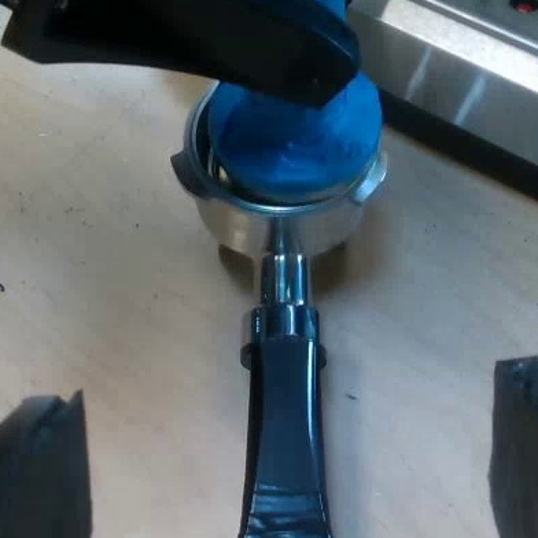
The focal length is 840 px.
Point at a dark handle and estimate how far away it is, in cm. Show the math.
Pixel: (286, 529)
Edge pixels: (247, 450), (323, 450)
Size in the image = 323 - 247 = 76 px
Actual size ≈ 2.1 cm
Distance = focal length × actual size / size in the image = 840 × 2.1 / 76 = 23.2 cm
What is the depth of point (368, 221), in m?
0.316
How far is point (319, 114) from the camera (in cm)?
22.6
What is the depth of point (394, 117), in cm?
34.1
